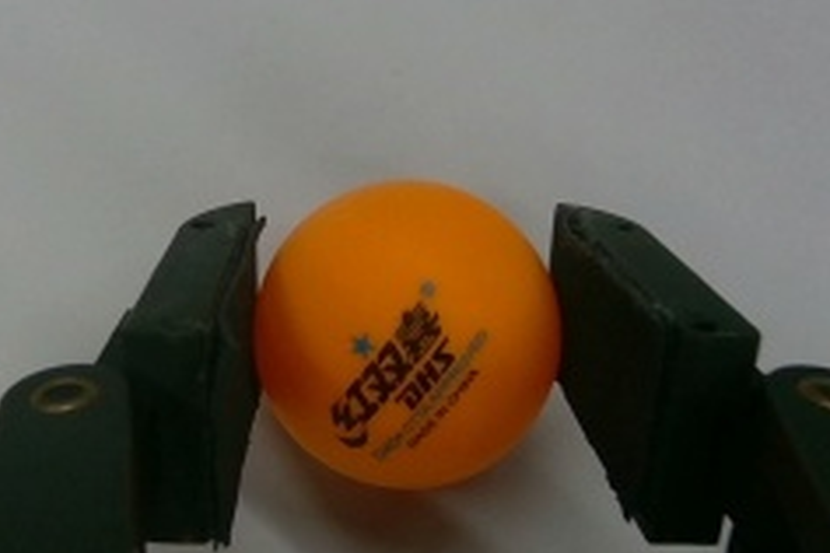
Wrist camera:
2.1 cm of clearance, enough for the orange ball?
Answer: No.
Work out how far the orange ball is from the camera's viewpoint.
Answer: About 7.0 cm.
